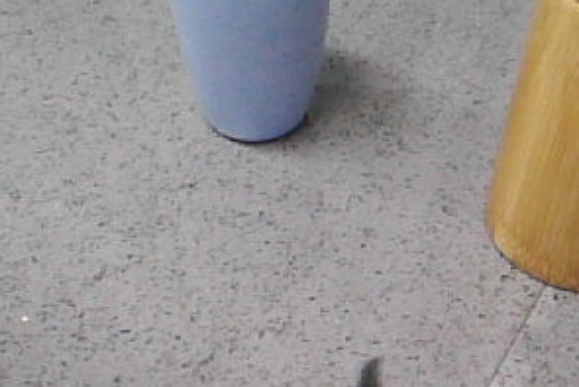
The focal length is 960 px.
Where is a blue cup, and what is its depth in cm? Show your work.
Location: (252, 24)
Endpoints: (173, 9), (328, 9)
Size in pixels = 328 - 173 = 155 px
Real size ~ 6.9 cm
Distance = focal length * real size / size in pixels = 960 * 6.9 / 155 = 42.7 cm
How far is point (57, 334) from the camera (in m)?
0.397
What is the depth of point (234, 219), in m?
0.444
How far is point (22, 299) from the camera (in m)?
0.410
